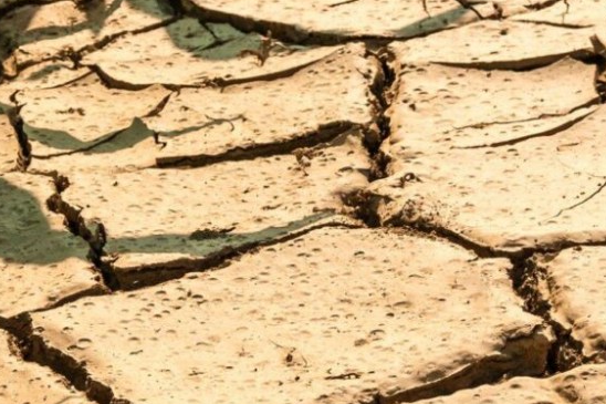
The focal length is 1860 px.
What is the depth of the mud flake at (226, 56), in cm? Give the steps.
Endpoints: (89, 52), (337, 51)
True span ≈ 30.8 cm
Span in pixels = √((337 − 89)² + (52 − 51)²) = 248 px
Depth = focal length × true span / span in pixels = 1860 × 30.8 / 248 = 231.0 cm
